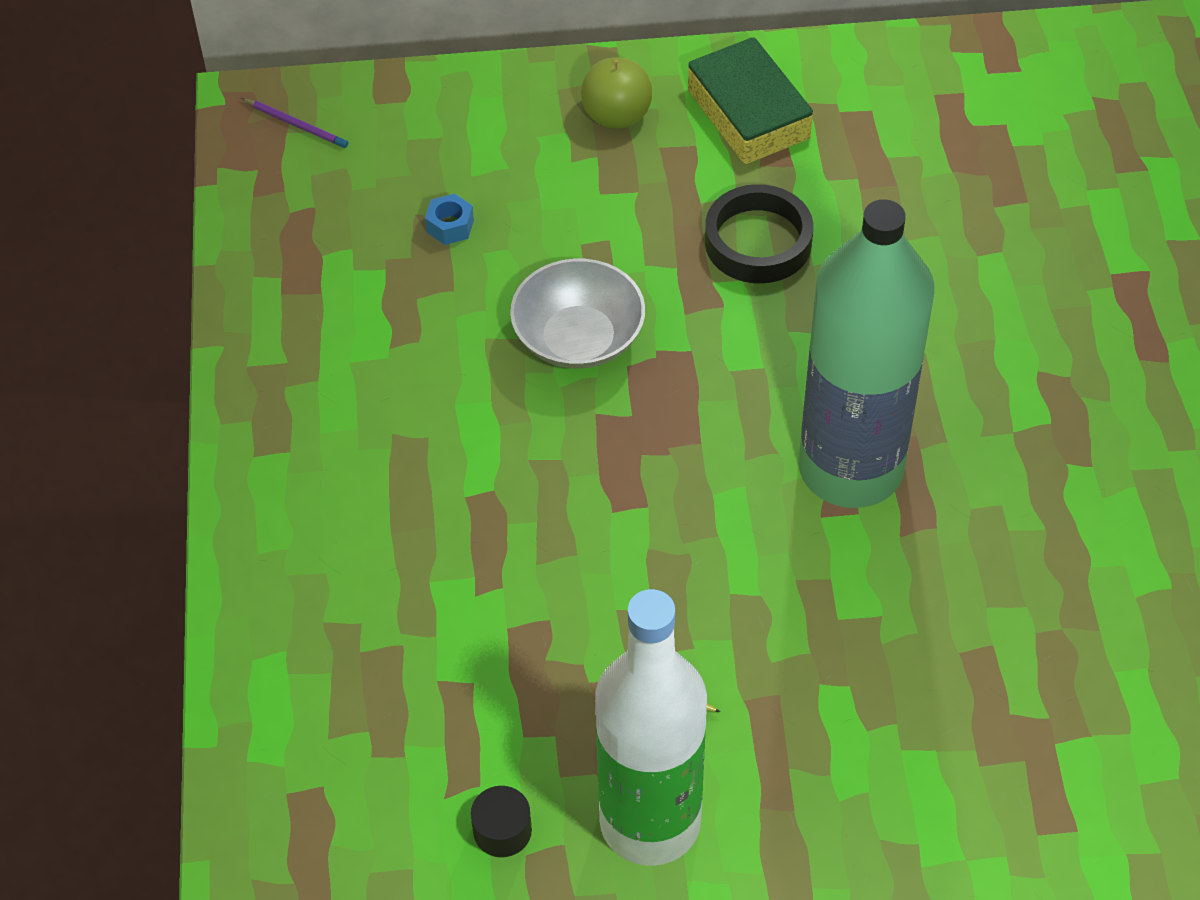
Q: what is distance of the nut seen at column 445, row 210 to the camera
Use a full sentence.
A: The z-distance from the camera to the nut seen at column 445, row 210 is 200 cm.
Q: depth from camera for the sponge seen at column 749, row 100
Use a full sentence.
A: The distance between the lens and the sponge seen at column 749, row 100 is 203 cm.
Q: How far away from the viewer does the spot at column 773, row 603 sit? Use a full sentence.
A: The camera sees the spot at column 773, row 603 at a depth of 176 cm.
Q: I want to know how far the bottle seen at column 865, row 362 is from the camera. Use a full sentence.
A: From where the picture was taken, the bottle seen at column 865, row 362 is about 166 cm away.
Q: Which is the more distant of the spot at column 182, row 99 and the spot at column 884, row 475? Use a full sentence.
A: Between the spot at column 884, row 475 and the spot at column 182, row 99, the one that lies farther from the camera is the spot at column 182, row 99.
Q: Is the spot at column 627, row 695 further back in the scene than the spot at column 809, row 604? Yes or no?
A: no
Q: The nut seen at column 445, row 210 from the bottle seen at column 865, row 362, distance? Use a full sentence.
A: The straight-line distance between the nut seen at column 445, row 210 and the bottle seen at column 865, row 362 is 50 cm.
